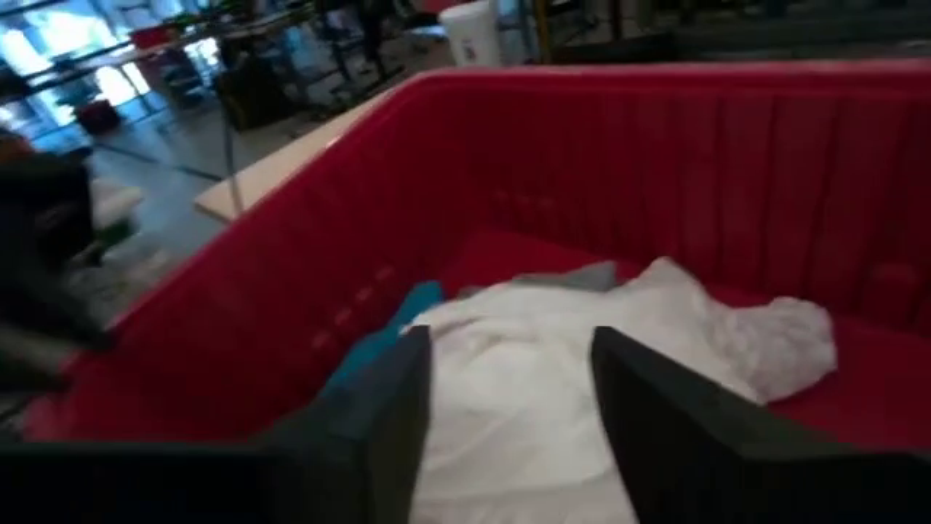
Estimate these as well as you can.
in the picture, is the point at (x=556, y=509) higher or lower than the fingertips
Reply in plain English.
The point at (x=556, y=509) is lower in the picture.
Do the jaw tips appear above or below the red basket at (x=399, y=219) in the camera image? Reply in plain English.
The jaw tips appear below the red basket at (x=399, y=219) in the camera image.
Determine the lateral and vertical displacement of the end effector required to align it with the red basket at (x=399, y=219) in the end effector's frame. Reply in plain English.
Go 88 millimeters to the left and 80 millimeters down.
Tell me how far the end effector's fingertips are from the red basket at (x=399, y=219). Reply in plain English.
Distance from the fingertips to the red basket at (x=399, y=219): 424 millimeters.
